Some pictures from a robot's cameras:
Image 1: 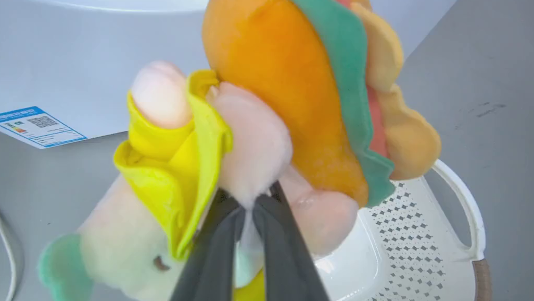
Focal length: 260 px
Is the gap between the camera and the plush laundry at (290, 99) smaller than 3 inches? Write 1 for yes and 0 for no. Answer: 0
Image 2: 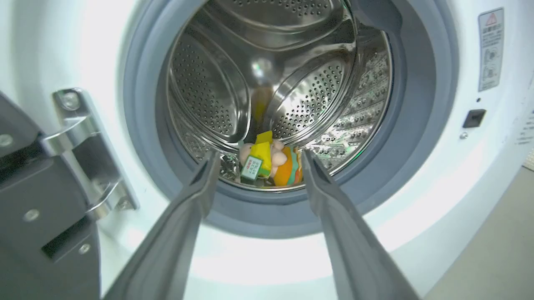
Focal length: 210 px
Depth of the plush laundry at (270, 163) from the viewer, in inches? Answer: 18.2 inches
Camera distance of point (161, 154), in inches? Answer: 8.2 inches
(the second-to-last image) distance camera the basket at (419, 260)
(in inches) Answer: 12.3 inches
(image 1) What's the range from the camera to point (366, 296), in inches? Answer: 13.8 inches
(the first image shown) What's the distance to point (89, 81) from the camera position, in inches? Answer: 10.8 inches
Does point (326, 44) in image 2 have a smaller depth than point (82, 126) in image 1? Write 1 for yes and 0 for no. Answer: 0
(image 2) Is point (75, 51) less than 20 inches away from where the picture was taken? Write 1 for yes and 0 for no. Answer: 1
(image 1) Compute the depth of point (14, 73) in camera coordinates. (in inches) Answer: 9.3 inches
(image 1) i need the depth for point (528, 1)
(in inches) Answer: 23.6 inches
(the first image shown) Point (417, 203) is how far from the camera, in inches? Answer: 12.1 inches
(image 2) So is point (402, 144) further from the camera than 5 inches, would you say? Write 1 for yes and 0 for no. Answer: 1
